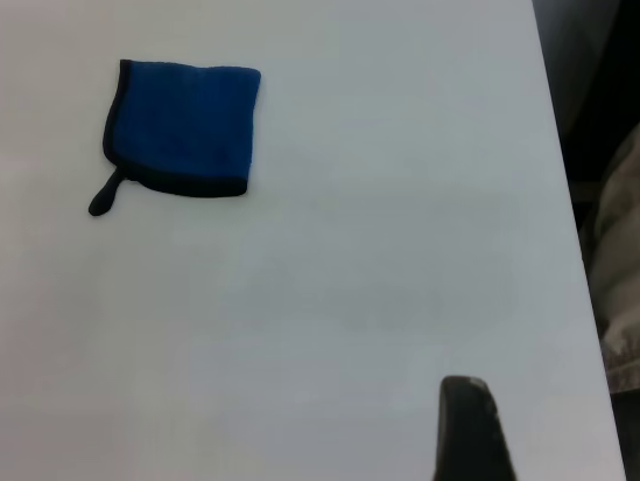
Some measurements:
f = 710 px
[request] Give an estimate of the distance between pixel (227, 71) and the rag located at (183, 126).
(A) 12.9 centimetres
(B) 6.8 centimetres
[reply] (B) 6.8 centimetres
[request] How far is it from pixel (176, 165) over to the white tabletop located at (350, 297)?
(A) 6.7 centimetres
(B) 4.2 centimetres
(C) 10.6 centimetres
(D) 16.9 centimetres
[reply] (D) 16.9 centimetres
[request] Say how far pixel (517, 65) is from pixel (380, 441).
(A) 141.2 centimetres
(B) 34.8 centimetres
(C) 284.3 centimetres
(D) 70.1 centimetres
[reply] (B) 34.8 centimetres
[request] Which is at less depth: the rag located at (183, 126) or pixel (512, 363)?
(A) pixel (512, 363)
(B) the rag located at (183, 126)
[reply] (A) pixel (512, 363)
